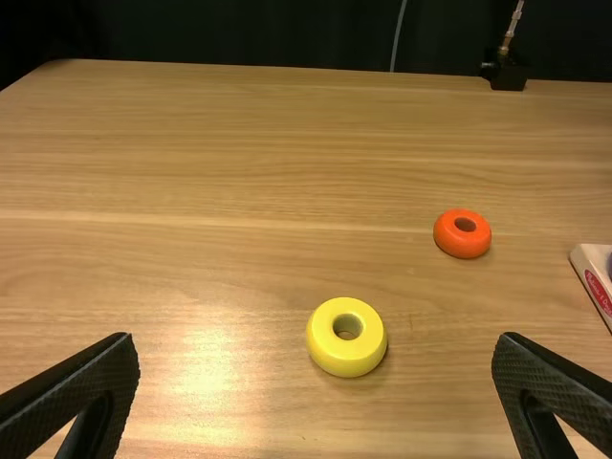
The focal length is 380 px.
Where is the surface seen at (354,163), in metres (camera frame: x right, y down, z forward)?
(0.046, -0.065, 0.382)

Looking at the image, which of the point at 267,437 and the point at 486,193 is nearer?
the point at 267,437

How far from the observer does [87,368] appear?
68mm

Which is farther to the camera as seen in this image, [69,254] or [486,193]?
[486,193]

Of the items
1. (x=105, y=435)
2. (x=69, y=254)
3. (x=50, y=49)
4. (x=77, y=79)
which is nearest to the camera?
(x=105, y=435)

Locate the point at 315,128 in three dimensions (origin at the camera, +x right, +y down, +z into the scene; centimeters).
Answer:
(0.7, -11.5, 43.4)

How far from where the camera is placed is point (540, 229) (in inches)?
12.54

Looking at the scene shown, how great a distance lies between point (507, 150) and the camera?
412 mm

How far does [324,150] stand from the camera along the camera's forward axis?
40.0 cm

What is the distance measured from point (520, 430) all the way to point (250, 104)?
464 millimetres

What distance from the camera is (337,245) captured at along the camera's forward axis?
298 mm

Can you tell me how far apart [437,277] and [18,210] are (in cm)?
34.9

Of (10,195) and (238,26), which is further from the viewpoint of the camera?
(238,26)

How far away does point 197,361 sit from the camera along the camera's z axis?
222mm

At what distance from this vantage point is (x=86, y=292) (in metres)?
0.257

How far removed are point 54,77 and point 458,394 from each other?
0.621 m

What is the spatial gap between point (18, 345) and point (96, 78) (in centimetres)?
42.7

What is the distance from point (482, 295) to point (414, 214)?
0.091 m

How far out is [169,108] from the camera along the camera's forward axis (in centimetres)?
46.3

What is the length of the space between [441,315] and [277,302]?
111mm

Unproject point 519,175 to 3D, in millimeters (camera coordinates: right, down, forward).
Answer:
(214, -53, 378)

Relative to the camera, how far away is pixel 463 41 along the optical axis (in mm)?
549

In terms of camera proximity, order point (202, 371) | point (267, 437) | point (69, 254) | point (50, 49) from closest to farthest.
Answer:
point (267, 437) → point (202, 371) → point (69, 254) → point (50, 49)
